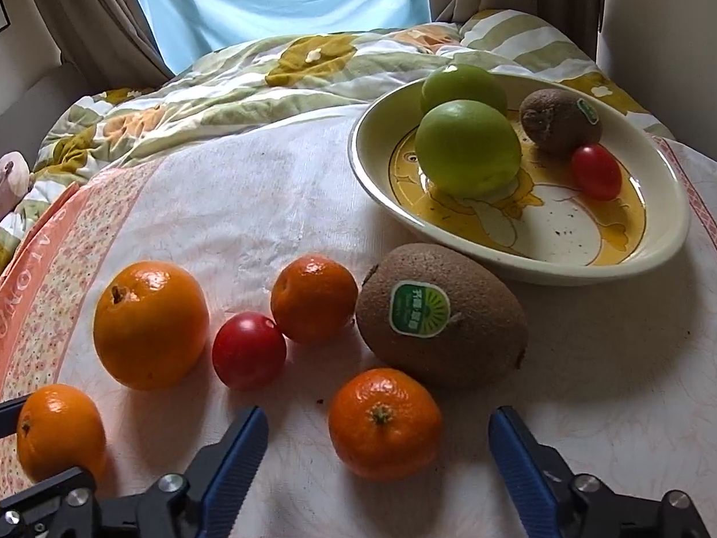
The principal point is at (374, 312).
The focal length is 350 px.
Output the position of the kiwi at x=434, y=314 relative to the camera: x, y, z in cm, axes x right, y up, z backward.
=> (1.9, 0.2, -11.2)
